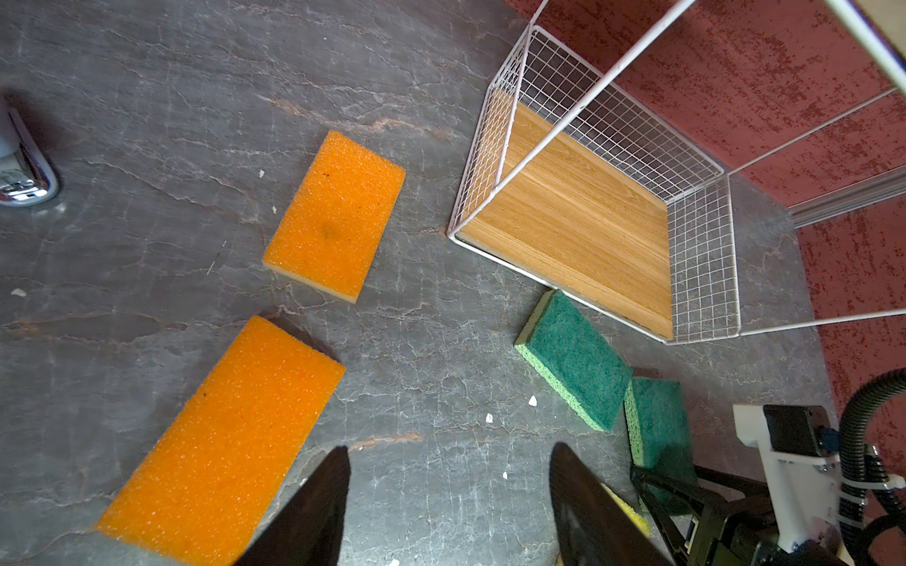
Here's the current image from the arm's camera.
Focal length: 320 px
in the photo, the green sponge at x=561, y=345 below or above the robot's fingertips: above
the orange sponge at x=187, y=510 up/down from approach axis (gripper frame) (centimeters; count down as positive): 9
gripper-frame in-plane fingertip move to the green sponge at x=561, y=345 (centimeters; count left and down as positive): -11, 10
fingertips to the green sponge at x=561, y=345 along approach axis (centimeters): 18
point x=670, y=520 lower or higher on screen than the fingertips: lower
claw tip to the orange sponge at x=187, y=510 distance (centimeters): 17
